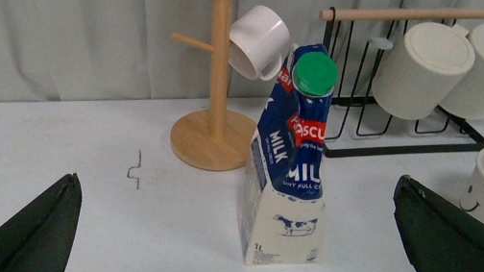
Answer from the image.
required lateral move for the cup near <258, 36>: right
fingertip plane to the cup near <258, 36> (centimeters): 34.7
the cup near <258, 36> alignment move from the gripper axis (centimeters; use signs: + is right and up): (6.5, -9.4)
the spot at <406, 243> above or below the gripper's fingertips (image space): below
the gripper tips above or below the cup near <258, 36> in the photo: below
